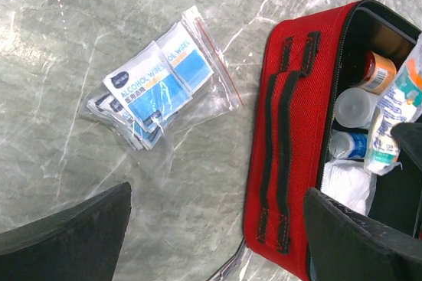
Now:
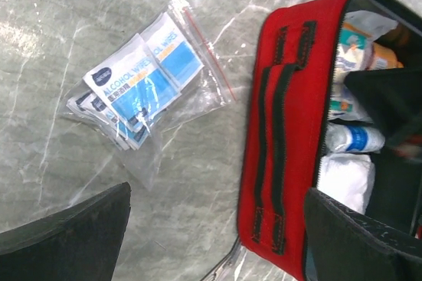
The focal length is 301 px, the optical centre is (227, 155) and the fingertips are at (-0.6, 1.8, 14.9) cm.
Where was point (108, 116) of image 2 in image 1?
[124, 117]
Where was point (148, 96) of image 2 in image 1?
[162, 99]
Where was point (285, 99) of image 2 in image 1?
[290, 105]
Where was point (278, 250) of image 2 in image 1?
[283, 250]
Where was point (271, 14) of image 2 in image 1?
[277, 25]
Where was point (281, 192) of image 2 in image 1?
[286, 193]
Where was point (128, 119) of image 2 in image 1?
[143, 120]
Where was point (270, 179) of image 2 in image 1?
[276, 181]
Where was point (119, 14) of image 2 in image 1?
[137, 23]
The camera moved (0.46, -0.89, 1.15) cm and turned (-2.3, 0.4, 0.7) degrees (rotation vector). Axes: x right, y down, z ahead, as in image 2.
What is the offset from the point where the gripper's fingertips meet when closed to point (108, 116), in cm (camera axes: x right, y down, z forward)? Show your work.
Same point in image 1: (124, 117)
Lens distortion: small
With the camera's turn undone = (124, 117) rotated by (2.3, -0.4, -0.7) degrees = (121, 106)
Disparity in x = 121 − 108 = 13 px
Pixels from centre = 121 − 227 = -106 px
Depth = (focal length × move right − pixels from centre × move ahead) / disparity = (301 × 0.46 − (-106) × 1.15) / 13 = (138.46 − (-121.9)) / 13 = 260.36 / 13 = 20.0 cm
Right of the camera = (x − centre x) × depth / focal length = (108 − 227) × 20.0 / 301 = -7.9 cm
Down from the camera = (y − centre y) × depth / focal length = (116 − 155) × 20.0 / 301 = -2.6 cm
Offset = (right, down, depth) − fingertips = (-7.9, -2.6, 20.0) − (-0.6, 1.8, 14.9) = (-7.3, -4.4, 5.1) cm
If I closed now, would that point be between the fingertips? no
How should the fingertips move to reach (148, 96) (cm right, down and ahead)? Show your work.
Same point in image 1: (162, 99)
Lens distortion: small
With the camera's turn undone = (162, 99) rotated by (2.3, -0.4, -0.7) degrees = (158, 87)
Disparity in x = 158 − 148 = 10 px
Pixels from centre = 158 − 227 = -69 px
Depth = (focal length × move right − pixels from centre × move ahead) / disparity = (301 × 0.46 − (-69) × 1.15) / 10 = (138.46 − (-79.35)) / 10 = 217.81 / 10 = 21.8 cm
Right of the camera = (x − centre x) × depth / focal length = (148 − 227) × 21.8 / 301 = -5.7 cm
Down from the camera = (y − centre y) × depth / focal length = (96 − 155) × 21.8 / 301 = -4.3 cm
Offset = (right, down, depth) − fingertips = (-5.7, -4.3, 21.8) − (-0.6, 1.8, 14.9) = (-5.1, -6.1, 6.9) cm
If I closed now, would that point be between the fingertips? no
